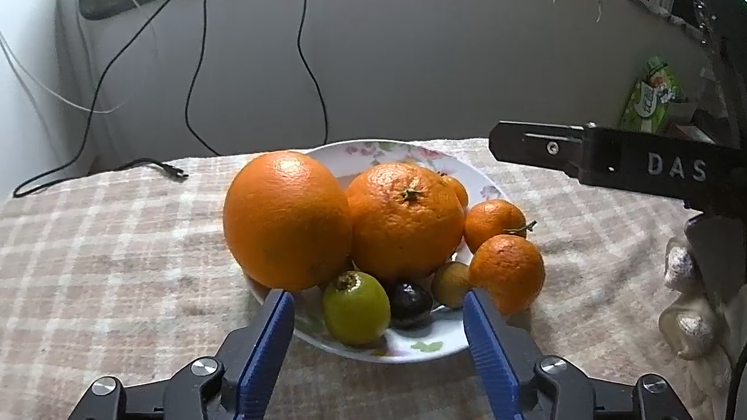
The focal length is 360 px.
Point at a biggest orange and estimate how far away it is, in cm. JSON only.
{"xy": [287, 219], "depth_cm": 15.2}
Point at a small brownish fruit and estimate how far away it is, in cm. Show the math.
Position in the image: (449, 283)
Edges: (441, 304), (462, 263)
Size in the image = √((462 − 441)² + (304 − 263)²) = 46 px
True size ≈ 2.5 cm
Depth = focal length × true size ÷ size in the image = 360 × 2.5 ÷ 46 = 19.6 cm
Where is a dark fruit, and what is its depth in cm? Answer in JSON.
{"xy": [411, 304], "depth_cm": 17.9}
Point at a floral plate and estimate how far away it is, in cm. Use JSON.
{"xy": [420, 350], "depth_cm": 16.1}
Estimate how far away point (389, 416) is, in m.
0.162
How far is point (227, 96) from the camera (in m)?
0.527
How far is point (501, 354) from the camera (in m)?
0.081
